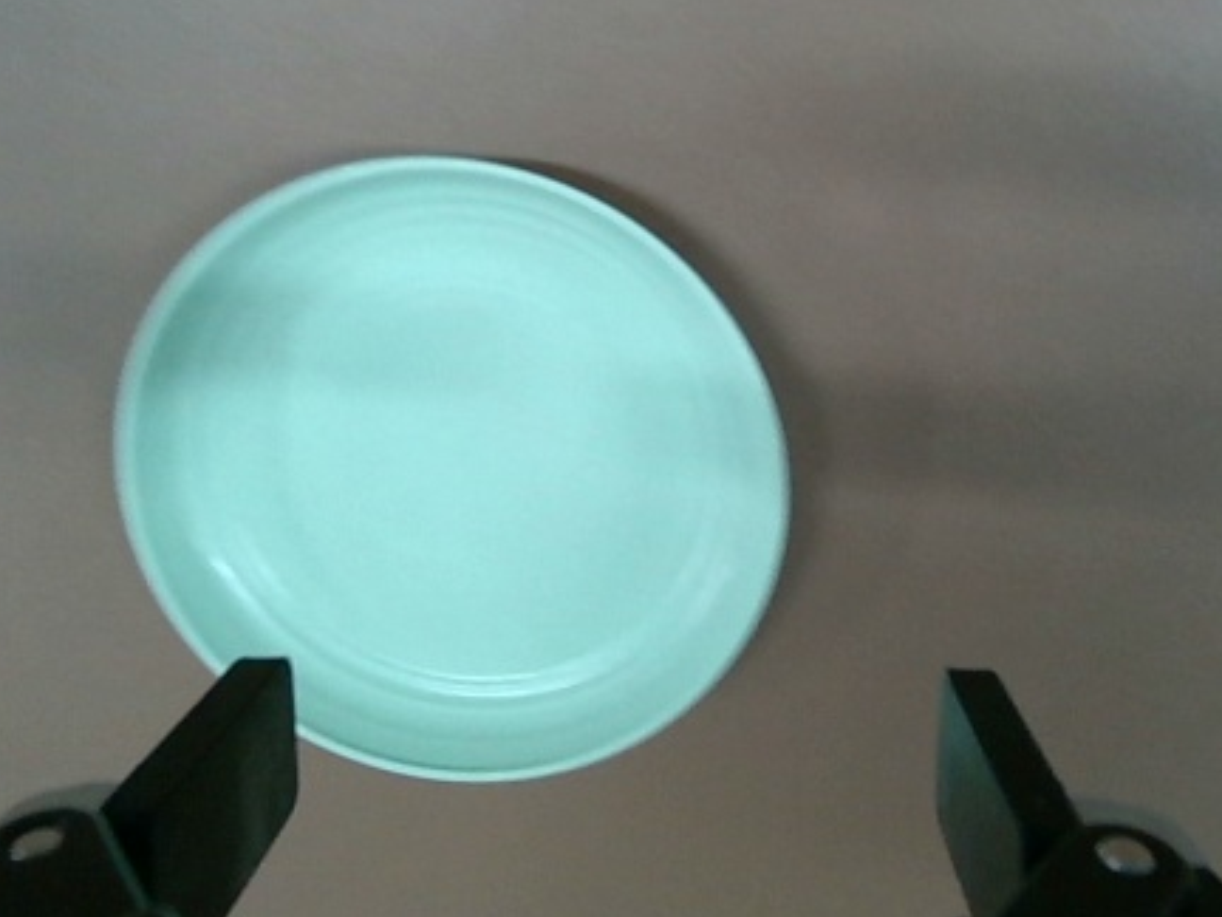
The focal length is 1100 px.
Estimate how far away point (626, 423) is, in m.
0.342
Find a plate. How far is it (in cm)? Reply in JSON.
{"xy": [448, 448], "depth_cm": 34.6}
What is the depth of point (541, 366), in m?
0.338
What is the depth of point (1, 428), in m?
0.355
